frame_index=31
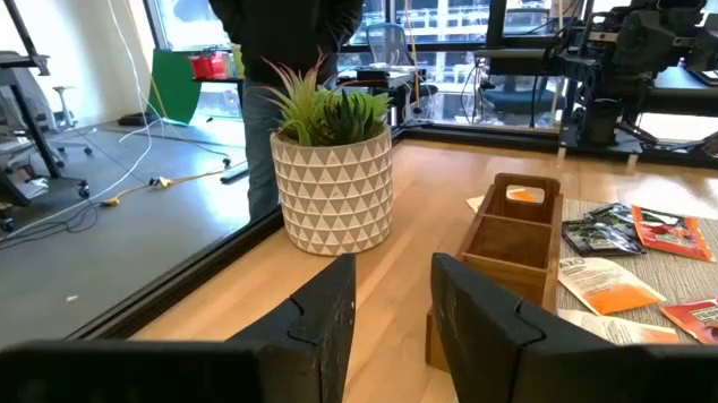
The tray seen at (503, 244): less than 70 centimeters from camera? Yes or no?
yes
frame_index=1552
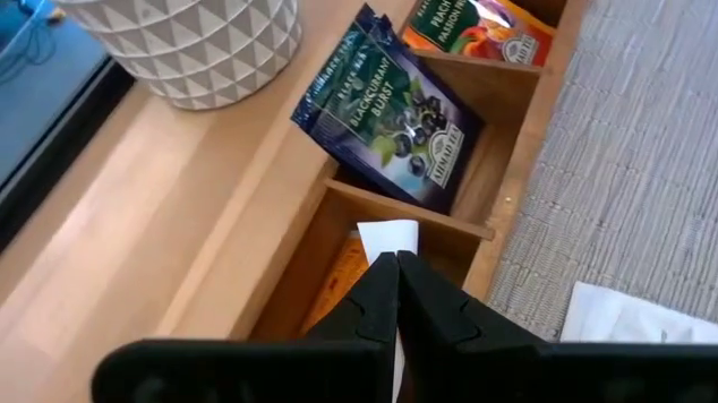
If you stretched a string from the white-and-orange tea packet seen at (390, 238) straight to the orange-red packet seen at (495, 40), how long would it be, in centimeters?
The direct distance between the white-and-orange tea packet seen at (390, 238) and the orange-red packet seen at (495, 40) works out to 12.8 centimeters.
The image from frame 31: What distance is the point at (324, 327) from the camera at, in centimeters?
The depth of the point at (324, 327) is 6.3 centimeters.
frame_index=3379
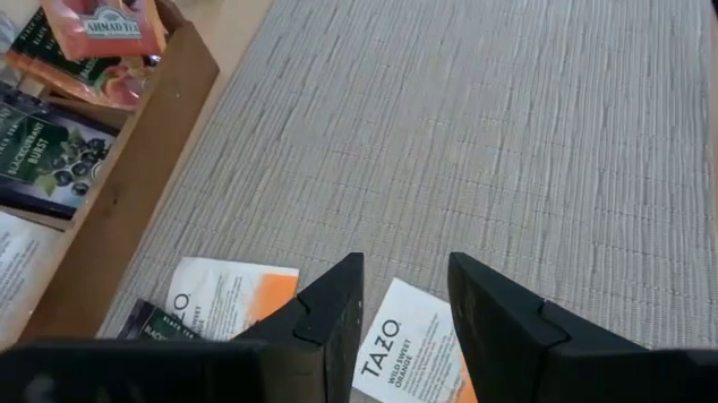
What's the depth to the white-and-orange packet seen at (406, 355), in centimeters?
The distance between the camera and the white-and-orange packet seen at (406, 355) comes out to 21.2 centimeters.
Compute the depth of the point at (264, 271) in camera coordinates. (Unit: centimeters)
In this image, the depth of the point at (264, 271) is roughly 23.4 centimeters.
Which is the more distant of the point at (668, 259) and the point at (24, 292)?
Between the point at (668, 259) and the point at (24, 292), the object deeper in the scene is the point at (668, 259).
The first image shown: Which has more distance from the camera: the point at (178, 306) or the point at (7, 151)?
Comparing the point at (178, 306) and the point at (7, 151), the more distant object is the point at (7, 151).
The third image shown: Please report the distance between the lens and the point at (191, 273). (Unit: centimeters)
The point at (191, 273) has a depth from the camera of 23.7 centimeters.
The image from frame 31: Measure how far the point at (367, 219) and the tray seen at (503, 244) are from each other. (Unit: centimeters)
From the point at (367, 219) to the tray seen at (503, 244) it is 13.7 centimeters.
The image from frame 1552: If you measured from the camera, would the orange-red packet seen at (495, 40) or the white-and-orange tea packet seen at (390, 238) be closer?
Of the two, the orange-red packet seen at (495, 40) and the white-and-orange tea packet seen at (390, 238), the one nearest the camera is the white-and-orange tea packet.
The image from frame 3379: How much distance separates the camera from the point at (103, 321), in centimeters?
The point at (103, 321) lies at roughly 22.8 centimeters from the camera.
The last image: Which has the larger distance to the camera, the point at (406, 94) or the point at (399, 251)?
Depth comparison of the point at (406, 94) and the point at (399, 251): the farther is the point at (406, 94).
